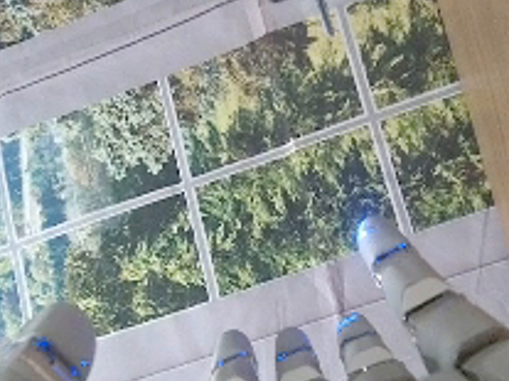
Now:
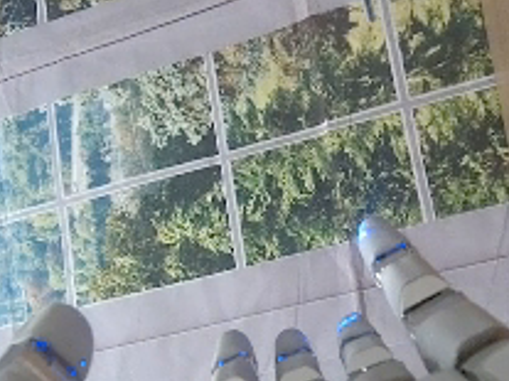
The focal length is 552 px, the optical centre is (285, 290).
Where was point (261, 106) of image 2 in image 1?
[223, 129]
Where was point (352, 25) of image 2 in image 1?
[312, 40]
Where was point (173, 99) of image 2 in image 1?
[128, 128]
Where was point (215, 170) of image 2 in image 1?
[178, 200]
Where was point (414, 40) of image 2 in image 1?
[376, 51]
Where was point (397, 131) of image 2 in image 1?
[366, 145]
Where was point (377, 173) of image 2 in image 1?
[349, 189]
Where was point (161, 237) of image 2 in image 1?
[126, 274]
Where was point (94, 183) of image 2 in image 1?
[49, 222]
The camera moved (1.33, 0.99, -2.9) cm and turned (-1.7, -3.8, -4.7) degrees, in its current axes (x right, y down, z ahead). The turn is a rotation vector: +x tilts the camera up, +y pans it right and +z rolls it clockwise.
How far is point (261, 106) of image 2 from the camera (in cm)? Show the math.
Same point in image 1: (223, 129)
Lens distortion: small, but non-square pixels can throw off triangulation
Depth ≈ 59.6 cm
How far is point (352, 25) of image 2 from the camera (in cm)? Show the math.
Same point in image 1: (312, 40)
Lens distortion: small, but non-square pixels can throw off triangulation
Depth ≈ 58.3 cm
